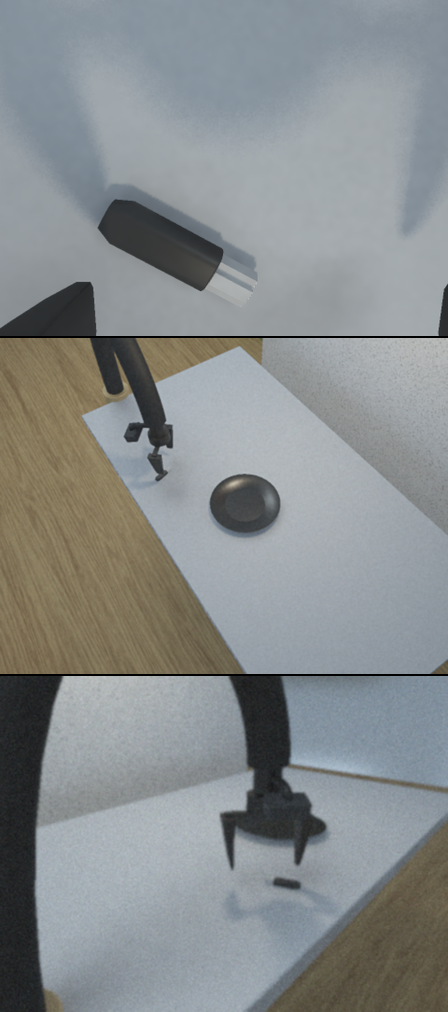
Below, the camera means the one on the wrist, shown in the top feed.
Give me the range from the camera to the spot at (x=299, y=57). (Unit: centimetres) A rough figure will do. About 13 cm
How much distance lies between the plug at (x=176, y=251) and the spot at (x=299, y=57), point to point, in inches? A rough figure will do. About 3 in
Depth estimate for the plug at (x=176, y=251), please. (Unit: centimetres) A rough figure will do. About 14 cm
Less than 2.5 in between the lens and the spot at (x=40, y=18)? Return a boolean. False
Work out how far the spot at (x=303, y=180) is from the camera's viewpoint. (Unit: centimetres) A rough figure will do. About 14 cm
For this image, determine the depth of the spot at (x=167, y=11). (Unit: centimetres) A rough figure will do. About 13 cm
